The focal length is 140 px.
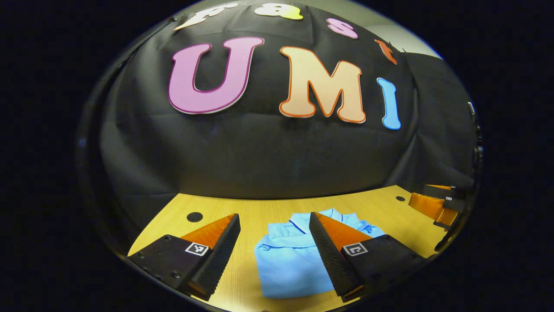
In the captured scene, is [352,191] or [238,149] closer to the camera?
[238,149]

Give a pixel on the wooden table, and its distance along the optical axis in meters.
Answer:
(259,208), 0.408 meters

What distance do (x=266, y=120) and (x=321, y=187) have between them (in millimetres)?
322

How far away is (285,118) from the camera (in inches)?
14.28

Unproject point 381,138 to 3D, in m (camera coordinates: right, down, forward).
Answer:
(0.415, -0.089, 0.429)

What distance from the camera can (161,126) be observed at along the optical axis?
1.001 ft

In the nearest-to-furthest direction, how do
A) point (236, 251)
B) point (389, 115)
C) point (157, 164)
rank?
1. point (236, 251)
2. point (157, 164)
3. point (389, 115)

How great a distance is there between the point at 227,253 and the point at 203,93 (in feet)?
1.324

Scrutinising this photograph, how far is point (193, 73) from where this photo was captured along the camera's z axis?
28.3cm

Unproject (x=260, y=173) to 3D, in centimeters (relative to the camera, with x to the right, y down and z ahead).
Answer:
(-5.0, 5.3, 41.4)

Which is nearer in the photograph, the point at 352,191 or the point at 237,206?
the point at 237,206

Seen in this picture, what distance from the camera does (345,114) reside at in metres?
0.382

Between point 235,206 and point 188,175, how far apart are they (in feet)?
0.641

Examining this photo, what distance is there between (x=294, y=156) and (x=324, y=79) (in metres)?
0.297

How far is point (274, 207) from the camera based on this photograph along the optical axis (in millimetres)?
414

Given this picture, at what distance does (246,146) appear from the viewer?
1.229ft

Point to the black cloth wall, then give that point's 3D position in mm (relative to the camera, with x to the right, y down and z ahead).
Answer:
(277, 151), at (1, -20, 394)

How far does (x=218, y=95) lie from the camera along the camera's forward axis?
0.315 meters

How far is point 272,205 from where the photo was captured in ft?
1.402

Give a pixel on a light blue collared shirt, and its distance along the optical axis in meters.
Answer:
[288,260], 0.209 meters
